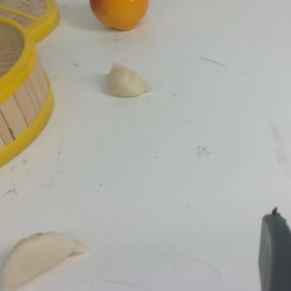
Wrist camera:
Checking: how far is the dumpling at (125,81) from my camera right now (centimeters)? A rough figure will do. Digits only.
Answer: 38
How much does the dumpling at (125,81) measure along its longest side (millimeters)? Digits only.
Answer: 47
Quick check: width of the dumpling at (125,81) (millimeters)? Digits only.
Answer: 29
